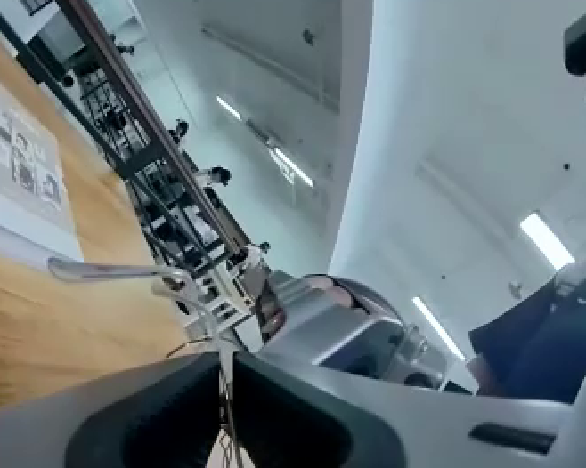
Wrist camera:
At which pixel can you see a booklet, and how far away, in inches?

<4, 175>, 6.5 inches

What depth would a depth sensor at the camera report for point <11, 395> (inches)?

4.2 inches

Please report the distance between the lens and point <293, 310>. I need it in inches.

5.6 inches

